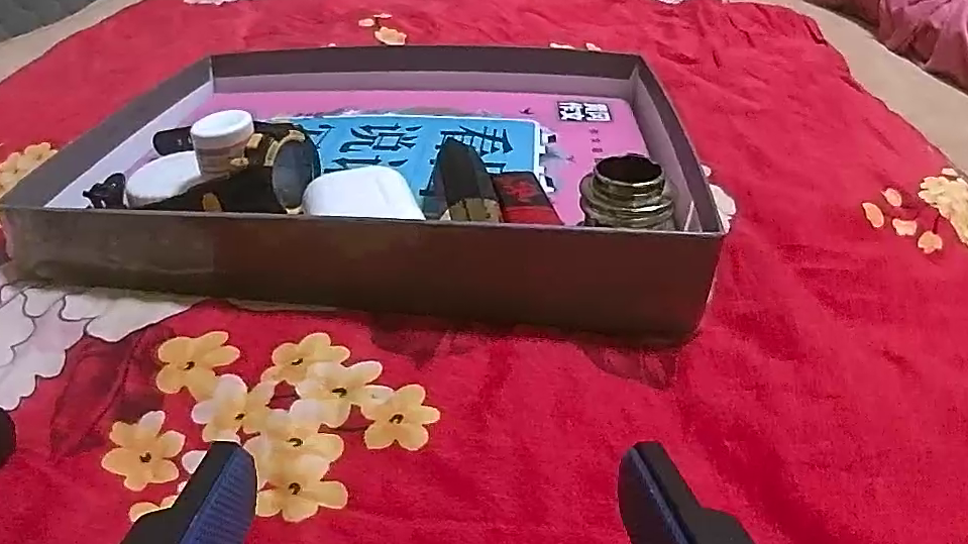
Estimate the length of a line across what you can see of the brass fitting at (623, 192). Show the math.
Actual span ~ 3.3 cm
Edges: (579, 192), (669, 192)
Span in pixels = 669 - 579 = 90 px
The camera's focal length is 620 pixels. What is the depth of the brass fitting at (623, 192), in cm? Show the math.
Depth = focal length * actual span / span in pixels = 620 * 3.3 / 90 = 22.7 cm
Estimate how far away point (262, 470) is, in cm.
16.8
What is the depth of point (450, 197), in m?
0.236
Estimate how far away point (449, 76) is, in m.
0.392
